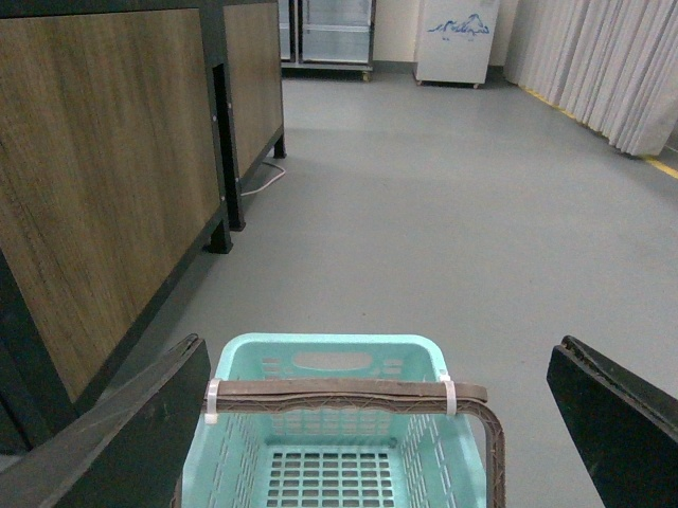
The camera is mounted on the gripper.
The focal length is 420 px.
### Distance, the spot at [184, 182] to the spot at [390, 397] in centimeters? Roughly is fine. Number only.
68

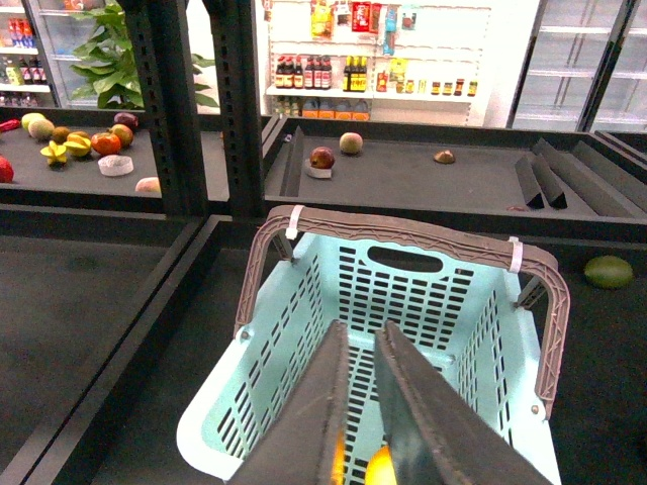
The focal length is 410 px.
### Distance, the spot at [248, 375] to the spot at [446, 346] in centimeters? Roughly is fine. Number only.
34

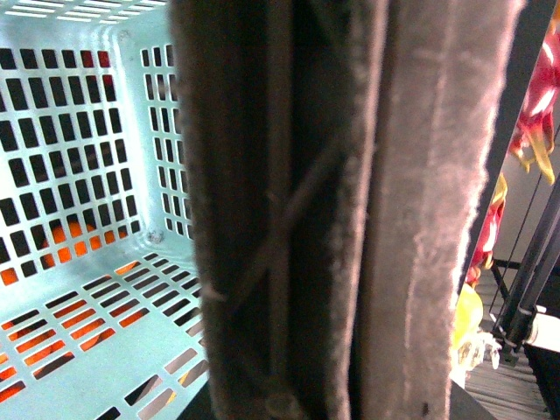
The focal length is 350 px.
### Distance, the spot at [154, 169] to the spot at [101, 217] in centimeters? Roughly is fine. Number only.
7

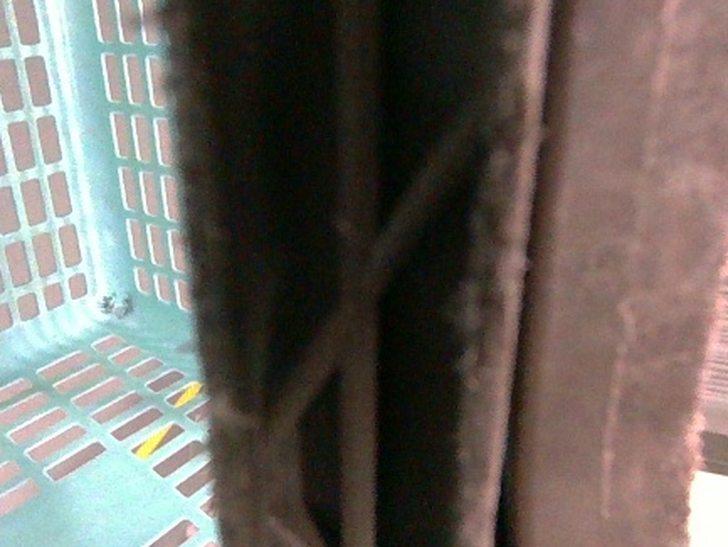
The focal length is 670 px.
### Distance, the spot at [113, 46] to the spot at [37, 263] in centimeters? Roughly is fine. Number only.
11

